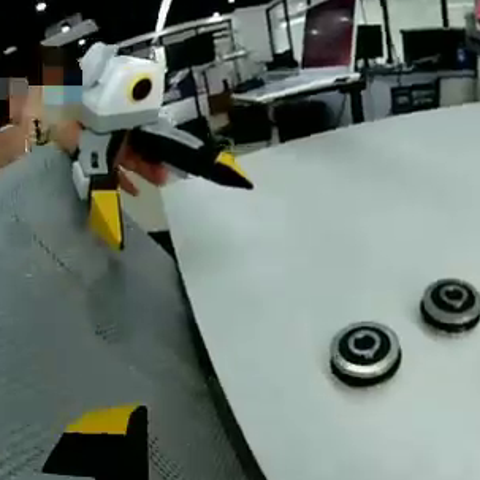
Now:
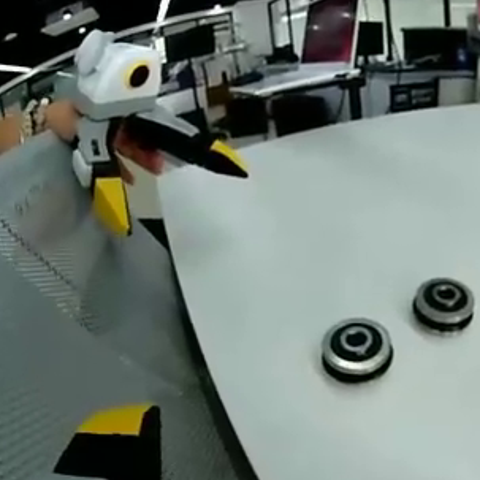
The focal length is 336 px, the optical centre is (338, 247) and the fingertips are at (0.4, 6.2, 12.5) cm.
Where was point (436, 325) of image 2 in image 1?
[444, 326]
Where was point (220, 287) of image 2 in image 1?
[228, 295]
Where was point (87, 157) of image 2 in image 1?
[86, 170]
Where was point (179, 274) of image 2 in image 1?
[186, 284]
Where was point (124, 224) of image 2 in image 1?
[117, 236]
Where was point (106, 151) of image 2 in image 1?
[105, 163]
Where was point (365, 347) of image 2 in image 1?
[373, 350]
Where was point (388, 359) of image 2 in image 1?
[397, 361]
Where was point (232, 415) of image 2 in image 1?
[240, 422]
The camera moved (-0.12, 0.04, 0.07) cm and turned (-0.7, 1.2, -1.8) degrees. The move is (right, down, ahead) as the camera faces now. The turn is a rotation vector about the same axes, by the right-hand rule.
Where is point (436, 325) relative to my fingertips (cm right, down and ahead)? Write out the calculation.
Same point in image 1: (444, 326)
Lens distortion: small
Corrected for the turn = (444, 326) rotated by (0.7, -1.2, 1.8) degrees = (434, 324)
Parallax in x = 434 − 436 = -2 px, too small to triangulate
Estimated depth ≈ 21.5 cm
Right of the camera ≈ 6.6 cm
Down from the camera ≈ 5.3 cm
Offset = (right, down, depth) − fingertips = (6.6, 5.3, 21.5) − (0.4, 6.2, 12.5) = (6.2, -0.9, 9.0) cm
Between the fingers? no
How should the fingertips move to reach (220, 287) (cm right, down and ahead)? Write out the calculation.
Same point in image 1: (228, 295)
Lens distortion: small
Corrected for the turn = (228, 295) rotated by (0.7, -1.2, 1.8) degrees = (219, 288)
Parallax in x = 219 − 220 = -1 px, too small to triangulate
Estimated depth ≈ 27.6 cm
Right of the camera ≈ -10.2 cm
Down from the camera ≈ 3.5 cm
Offset = (right, down, depth) − fingertips = (-10.2, 3.5, 27.6) − (0.4, 6.2, 12.5) = (-10.6, -2.7, 15.1) cm
Between the fingers? no
